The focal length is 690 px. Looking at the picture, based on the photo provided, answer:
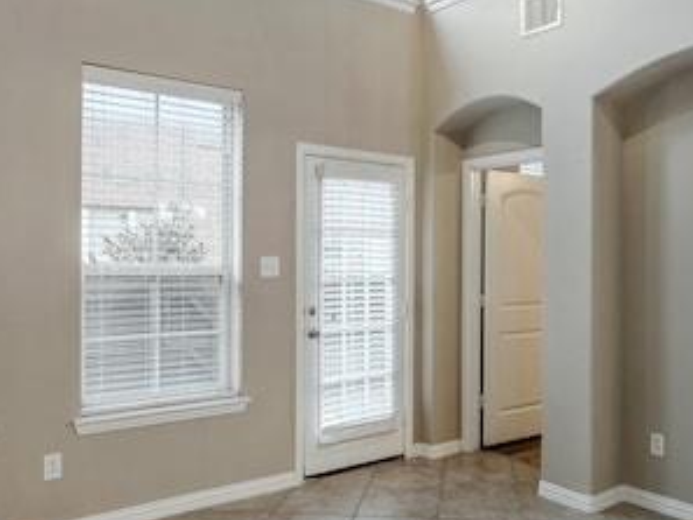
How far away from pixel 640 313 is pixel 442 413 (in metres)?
1.63

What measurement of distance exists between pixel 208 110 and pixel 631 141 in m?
2.38

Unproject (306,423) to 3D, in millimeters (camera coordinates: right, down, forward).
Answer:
(-228, 1012, 4268)

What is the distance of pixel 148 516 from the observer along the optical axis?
12.0 ft

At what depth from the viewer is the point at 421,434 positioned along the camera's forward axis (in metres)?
4.78

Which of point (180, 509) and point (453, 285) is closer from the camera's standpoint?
point (180, 509)

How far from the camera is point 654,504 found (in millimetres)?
3634

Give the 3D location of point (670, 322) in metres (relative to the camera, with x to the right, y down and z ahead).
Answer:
(1.77, 0.34, 3.60)

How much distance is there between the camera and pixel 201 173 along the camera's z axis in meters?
3.91

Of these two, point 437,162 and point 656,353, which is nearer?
point 656,353

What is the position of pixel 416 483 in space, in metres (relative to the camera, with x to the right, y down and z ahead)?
(0.44, 1.38, 4.18)

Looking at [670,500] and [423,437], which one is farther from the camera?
[423,437]

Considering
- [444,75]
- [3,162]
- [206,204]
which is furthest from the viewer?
[444,75]

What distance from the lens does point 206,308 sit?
3954 millimetres

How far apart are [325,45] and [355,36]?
263 mm

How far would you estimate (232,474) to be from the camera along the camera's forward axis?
398 cm

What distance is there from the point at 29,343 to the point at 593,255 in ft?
9.43

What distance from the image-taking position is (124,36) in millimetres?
3625

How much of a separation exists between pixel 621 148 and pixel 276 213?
6.67 feet

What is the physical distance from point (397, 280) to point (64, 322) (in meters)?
2.16

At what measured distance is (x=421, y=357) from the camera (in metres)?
4.78

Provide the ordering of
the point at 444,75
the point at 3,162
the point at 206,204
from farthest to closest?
the point at 444,75 > the point at 206,204 > the point at 3,162

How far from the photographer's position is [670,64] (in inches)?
133
